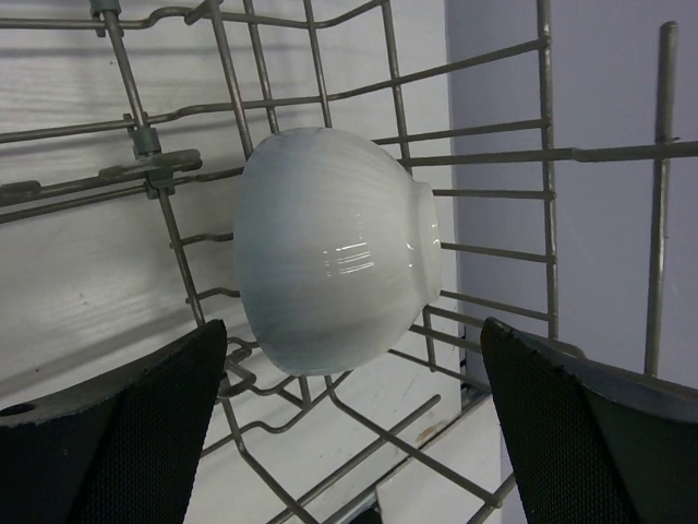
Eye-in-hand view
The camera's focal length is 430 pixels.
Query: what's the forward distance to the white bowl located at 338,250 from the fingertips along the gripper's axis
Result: Approximately 1.0 inches
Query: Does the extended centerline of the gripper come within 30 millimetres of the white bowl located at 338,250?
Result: Yes
